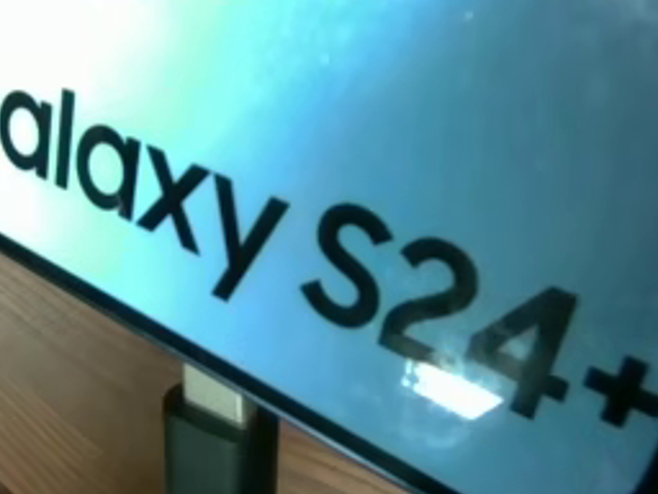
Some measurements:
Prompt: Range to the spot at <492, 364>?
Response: The depth is 6.2 cm.

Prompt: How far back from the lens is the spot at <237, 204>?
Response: Roughly 6.8 cm.

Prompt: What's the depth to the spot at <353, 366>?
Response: It's roughly 6.6 cm from the lens.

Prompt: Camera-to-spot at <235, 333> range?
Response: Around 7.0 cm.

